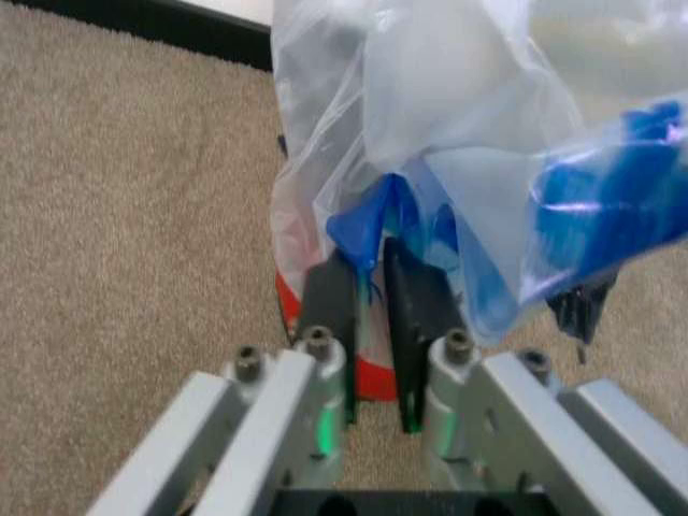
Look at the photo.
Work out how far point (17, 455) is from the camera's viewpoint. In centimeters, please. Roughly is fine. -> 27 centimeters or so.
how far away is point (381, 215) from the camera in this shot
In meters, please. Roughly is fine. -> 0.12 meters.
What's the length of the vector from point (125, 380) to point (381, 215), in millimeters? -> About 291 millimeters apart.
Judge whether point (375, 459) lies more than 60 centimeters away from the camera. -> no
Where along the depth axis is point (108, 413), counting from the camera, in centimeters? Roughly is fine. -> Roughly 29 centimeters.
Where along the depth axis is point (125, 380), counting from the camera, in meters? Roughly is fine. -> 0.31 meters or so.
